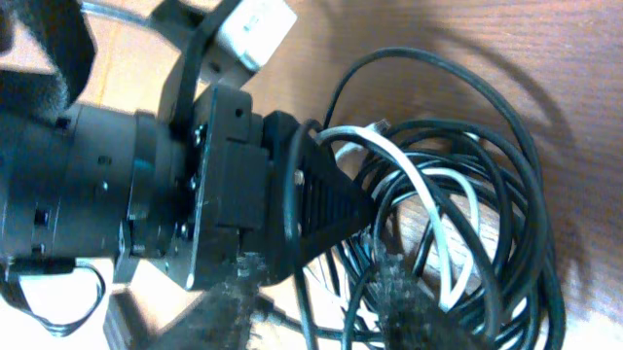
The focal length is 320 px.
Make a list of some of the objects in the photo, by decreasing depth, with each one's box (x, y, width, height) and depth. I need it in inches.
- black cable: [412, 210, 31, 67], 6.2 in
- black cable: [540, 259, 26, 91], 4.5 in
- black cable: [283, 120, 38, 230], 4.3 in

